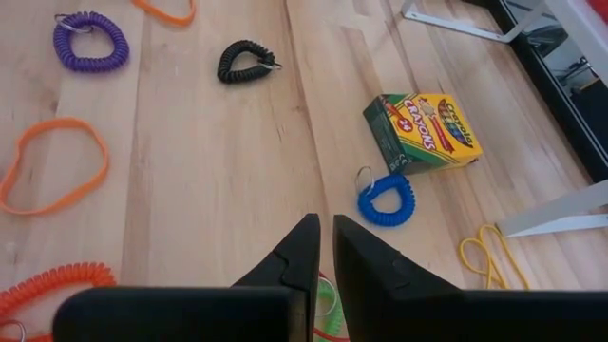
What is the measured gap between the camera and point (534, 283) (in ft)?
0.911

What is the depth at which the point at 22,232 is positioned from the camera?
0.166m

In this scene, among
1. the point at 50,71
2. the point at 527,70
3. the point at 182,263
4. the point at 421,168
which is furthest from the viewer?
the point at 527,70

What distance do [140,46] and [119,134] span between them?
0.282ft

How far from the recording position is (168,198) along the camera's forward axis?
0.201 m

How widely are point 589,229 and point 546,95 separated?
0.206 metres

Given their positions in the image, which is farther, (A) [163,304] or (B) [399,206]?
(B) [399,206]

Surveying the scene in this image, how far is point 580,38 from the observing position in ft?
0.747

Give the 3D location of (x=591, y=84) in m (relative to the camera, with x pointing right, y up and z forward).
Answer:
(0.422, 0.130, 0.444)

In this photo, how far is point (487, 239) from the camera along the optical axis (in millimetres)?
282

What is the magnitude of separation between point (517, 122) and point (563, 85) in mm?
129

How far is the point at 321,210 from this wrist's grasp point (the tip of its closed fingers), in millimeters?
128

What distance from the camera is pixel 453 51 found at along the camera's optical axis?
0.419 m

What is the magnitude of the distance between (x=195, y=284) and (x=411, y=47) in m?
0.367

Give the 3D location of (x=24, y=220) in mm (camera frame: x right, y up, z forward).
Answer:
(-153, -26, 168)

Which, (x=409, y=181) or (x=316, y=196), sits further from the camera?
(x=409, y=181)

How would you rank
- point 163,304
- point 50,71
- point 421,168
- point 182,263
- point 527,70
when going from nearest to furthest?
point 163,304 < point 182,263 < point 50,71 < point 421,168 < point 527,70

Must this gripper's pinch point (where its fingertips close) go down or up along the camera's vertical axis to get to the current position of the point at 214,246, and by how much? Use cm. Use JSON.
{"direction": "down", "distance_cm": 2.9}

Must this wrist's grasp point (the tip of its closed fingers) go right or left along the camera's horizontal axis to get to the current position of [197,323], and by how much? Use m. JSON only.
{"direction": "left", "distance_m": 0.022}

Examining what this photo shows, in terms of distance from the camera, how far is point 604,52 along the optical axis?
216 millimetres

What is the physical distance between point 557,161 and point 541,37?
227 millimetres

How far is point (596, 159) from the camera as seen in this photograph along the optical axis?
392 mm

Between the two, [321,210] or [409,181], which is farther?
[409,181]

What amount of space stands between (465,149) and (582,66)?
35.3 centimetres

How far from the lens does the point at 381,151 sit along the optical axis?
0.936 ft

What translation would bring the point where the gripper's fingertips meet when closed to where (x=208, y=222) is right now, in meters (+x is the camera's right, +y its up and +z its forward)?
(-0.072, -0.014, 0.094)

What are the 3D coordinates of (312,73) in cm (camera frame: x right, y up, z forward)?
(1.0, 9.8, 30.2)
